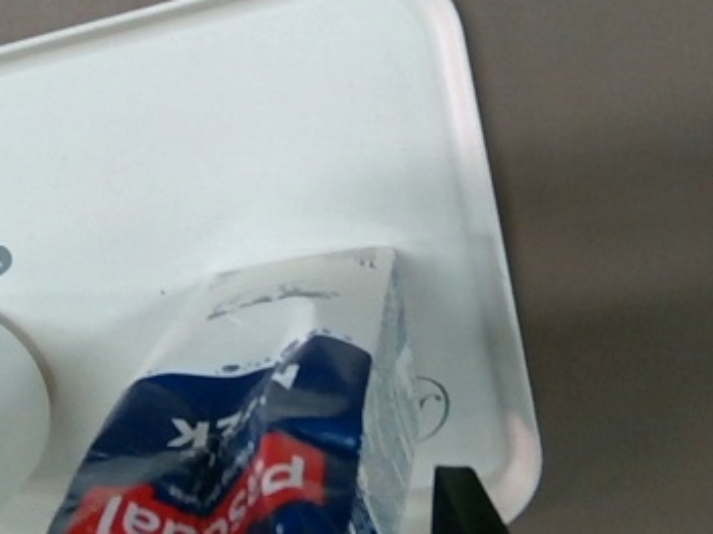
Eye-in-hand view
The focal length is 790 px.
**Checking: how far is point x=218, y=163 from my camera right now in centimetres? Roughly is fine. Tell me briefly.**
Approximately 29cm.

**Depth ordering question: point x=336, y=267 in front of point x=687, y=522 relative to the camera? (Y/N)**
Y

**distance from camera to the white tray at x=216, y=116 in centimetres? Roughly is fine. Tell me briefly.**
29cm.

